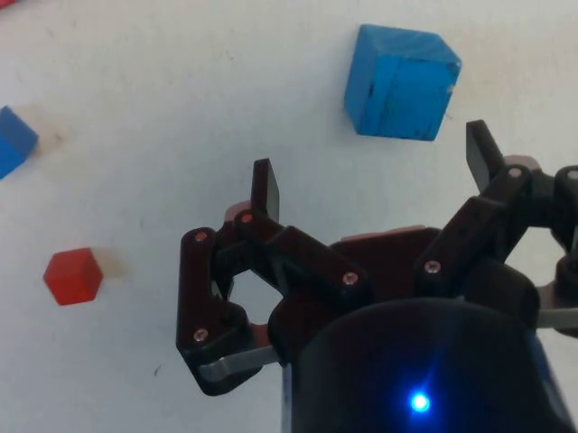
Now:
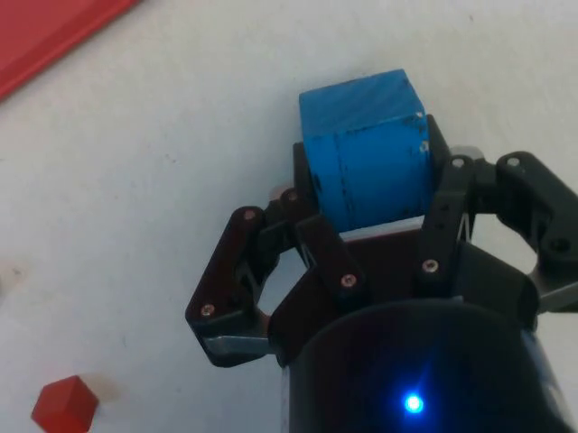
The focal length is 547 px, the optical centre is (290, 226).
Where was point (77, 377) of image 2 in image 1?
[89, 250]
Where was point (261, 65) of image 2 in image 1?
out of view
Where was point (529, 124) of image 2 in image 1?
[542, 87]
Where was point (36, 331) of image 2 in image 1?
[61, 199]
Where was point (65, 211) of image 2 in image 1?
[119, 87]
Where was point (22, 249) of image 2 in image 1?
[68, 116]
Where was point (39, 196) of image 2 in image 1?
[99, 67]
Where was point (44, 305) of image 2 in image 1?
[76, 174]
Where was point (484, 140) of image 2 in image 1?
[502, 93]
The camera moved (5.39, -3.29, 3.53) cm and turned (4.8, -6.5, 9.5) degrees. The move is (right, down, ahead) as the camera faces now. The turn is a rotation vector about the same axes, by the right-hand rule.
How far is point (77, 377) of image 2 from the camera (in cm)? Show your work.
Match in image 1: (89, 250)
Lens distortion: small
Without the rotation = (89, 250) rotated by (-4.8, 6.5, -9.5) degrees = (165, 322)
Parallax in x = 165 - 77 = 88 px
Pixels from centre = 165 - 290 = -125 px
Depth = (focal length * move right - pixels from centre * move ahead) / parallax = (547 * 5.39 - (-125) * 3.53) / 88 = (2948.33 - (-441.25)) / 88 = 3389.58 / 88 = 38.5 cm
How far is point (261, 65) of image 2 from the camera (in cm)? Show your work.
Match in image 1: out of view, so can't triangulate
Depth by eye ≈ 28.1 cm
